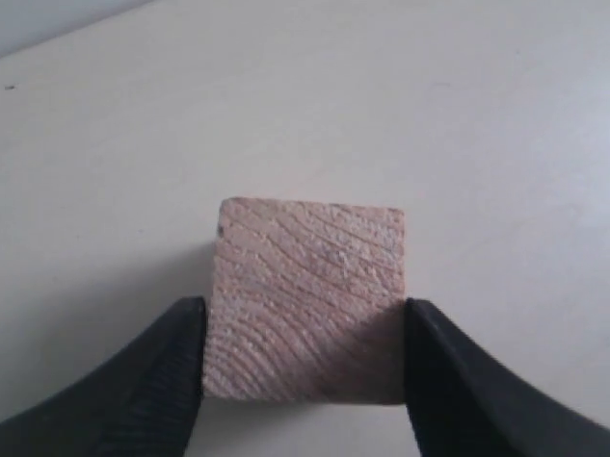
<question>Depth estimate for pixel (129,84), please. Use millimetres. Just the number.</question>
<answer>184</answer>
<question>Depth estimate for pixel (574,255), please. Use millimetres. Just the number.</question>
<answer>191</answer>
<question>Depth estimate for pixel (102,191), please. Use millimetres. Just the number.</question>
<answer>172</answer>
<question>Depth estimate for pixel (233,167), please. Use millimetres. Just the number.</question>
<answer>181</answer>
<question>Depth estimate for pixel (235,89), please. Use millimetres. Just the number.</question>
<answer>189</answer>
